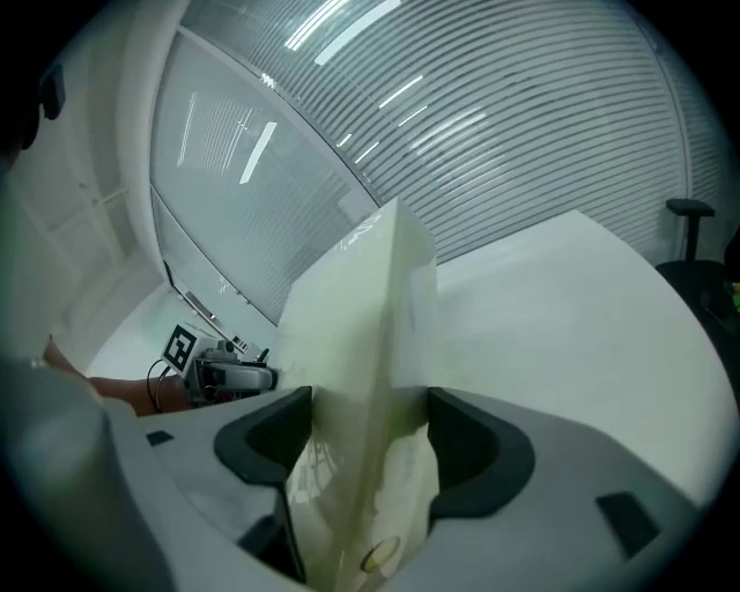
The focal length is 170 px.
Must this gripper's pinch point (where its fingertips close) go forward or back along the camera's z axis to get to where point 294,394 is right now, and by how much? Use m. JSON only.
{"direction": "back", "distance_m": 0.019}

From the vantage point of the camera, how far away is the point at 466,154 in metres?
0.312

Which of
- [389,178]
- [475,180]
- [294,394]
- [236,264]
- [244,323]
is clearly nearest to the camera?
[294,394]

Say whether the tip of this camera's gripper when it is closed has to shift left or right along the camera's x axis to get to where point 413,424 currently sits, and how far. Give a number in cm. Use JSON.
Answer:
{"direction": "right", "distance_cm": 3.0}

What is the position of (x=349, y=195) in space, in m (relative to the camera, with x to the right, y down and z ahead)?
(-0.062, -0.289, 0.466)

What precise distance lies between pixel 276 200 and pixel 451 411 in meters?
0.696

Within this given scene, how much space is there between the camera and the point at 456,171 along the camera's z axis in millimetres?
347

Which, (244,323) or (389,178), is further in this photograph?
(244,323)

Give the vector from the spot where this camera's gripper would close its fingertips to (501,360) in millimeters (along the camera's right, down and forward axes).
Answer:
(178, 33, 85)

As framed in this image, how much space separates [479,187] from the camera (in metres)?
0.351

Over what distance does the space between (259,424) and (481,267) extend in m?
0.428

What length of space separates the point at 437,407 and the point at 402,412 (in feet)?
0.067

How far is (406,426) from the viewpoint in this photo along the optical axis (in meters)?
0.079

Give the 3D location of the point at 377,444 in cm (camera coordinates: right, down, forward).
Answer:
(0.3, 7.0, 6.7)

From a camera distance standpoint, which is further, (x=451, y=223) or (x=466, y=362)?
(x=451, y=223)

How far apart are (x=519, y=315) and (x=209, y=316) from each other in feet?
9.981

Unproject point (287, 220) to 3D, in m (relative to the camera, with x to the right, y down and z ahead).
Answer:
(-0.300, -0.269, 0.563)

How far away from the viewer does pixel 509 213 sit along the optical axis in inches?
14.11

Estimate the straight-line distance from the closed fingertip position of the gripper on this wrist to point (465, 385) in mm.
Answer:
176

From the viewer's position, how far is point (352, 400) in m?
0.080

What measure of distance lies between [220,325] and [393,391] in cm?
295.6

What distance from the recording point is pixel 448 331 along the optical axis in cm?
29.0

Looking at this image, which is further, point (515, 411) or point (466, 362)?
point (466, 362)

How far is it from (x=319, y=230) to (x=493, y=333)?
22.19 inches

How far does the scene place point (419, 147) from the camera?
0.336m

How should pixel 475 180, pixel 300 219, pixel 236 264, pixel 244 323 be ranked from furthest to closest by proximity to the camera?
pixel 244 323
pixel 236 264
pixel 300 219
pixel 475 180

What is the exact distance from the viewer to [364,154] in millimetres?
380
